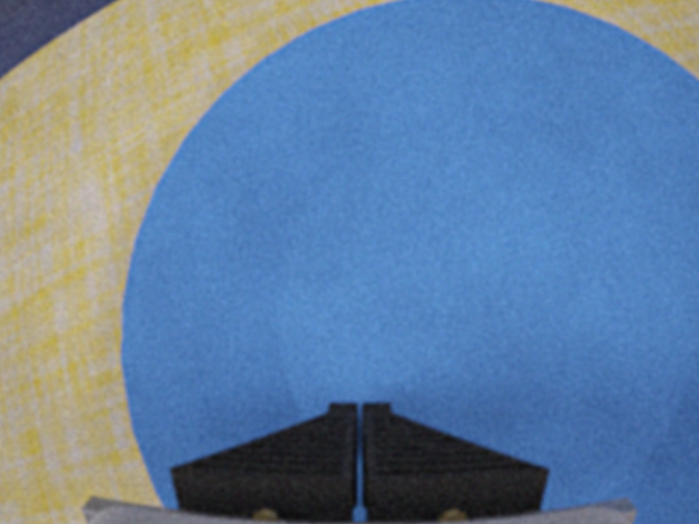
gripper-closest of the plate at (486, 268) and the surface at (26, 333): the plate
